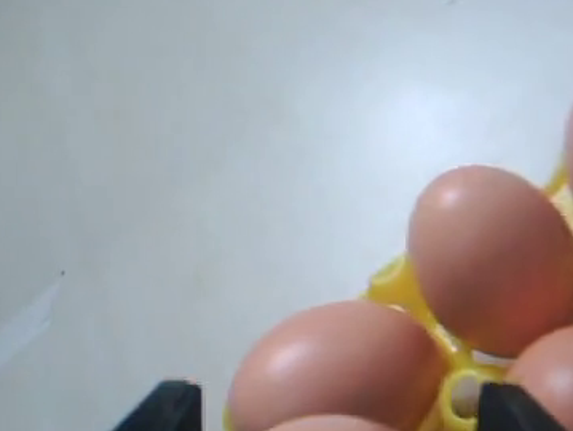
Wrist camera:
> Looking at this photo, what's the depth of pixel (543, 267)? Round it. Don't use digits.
Seven inches
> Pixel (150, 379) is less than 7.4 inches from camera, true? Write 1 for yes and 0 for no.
0
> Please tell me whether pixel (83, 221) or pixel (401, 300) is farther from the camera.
Pixel (83, 221)
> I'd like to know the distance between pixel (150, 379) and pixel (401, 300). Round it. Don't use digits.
Six inches
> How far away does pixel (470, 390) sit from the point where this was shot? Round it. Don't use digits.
Eight inches
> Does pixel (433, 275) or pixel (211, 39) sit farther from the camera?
Pixel (211, 39)
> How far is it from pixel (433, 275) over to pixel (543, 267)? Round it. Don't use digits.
One inch
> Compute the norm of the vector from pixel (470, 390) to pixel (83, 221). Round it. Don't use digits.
Ten inches
